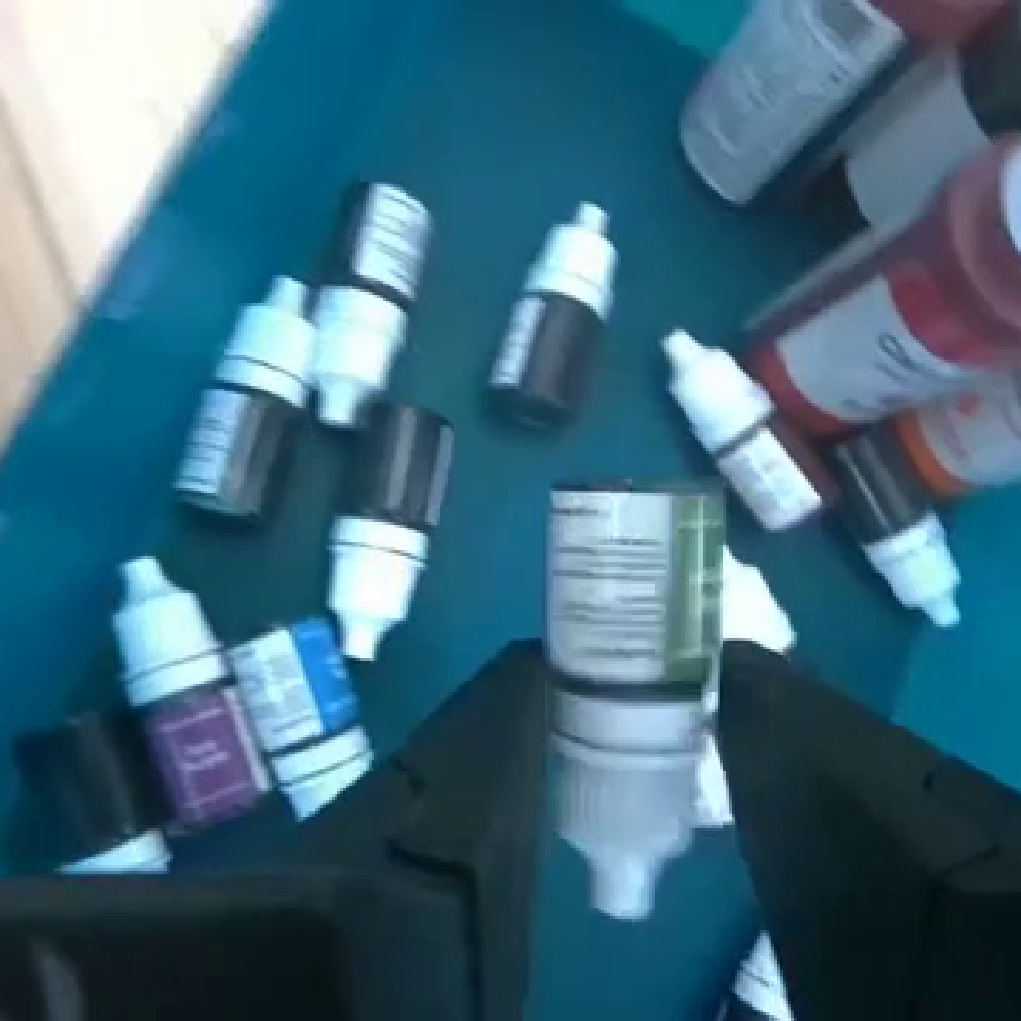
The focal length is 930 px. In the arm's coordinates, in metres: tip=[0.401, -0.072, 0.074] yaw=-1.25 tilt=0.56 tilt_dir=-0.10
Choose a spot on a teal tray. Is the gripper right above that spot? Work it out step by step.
Teal tray: pixel (500, 103)
Where the gripper would land: (632, 673)
Offset right in the image ≈ 0.000 m
Offset up in the image ≈ 0.126 m
Image right, in the arm's axes = (cos(yaw), sin(yaw)) = (cos(-1.25), sin(-1.25)) = (0.315, -0.949)
Image up, in the arm's axes = (-sin(yaw), cos(yaw)) = (0.949, 0.315)
Move = offset right × image right + offset up × image up = 0.000 × (0.315, -0.949) + 0.126 × (0.949, 0.315) = (0.120, 0.040) m
Target = tip + move = (0.401, -0.072) + (0.120, 0.040) = (0.521, -0.032) m
Length of the move = √(0.120² + 0.040²) = 0.126 m
Lined up (within 0.02 m)? 0.126 ≥ 0.02, so no
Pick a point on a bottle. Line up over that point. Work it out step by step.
Bottle: pixel (562, 307)
Where the gripper would land: (632, 673)
Offset right in the image ≈ 0.010 m (measured parallel to the ground, though from here the point appears left of the landing spot)
Offset up in the image ≈ 0.071 m
Image right, in the arm's axes = (cos(yaw), sin(yaw)) = (cos(-1.25), sin(-1.25)) = (0.315, -0.949)
Image up, in the arm's axes = (-sin(yaw), cos(yaw)) = (0.949, 0.315)
Move = offset right × image right + offset up × image up = 0.010 × (0.315, -0.949) + 0.071 × (0.949, 0.315) = (0.071, 0.013) m
Target = tip + move = (0.401, -0.072) + (0.071, 0.013) = (0.472, -0.059) m
Length of the move = √(0.071² + 0.013²) = 0.072 m
Already lined up (within 0.02 m)? 0.072 ≥ 0.02, so no
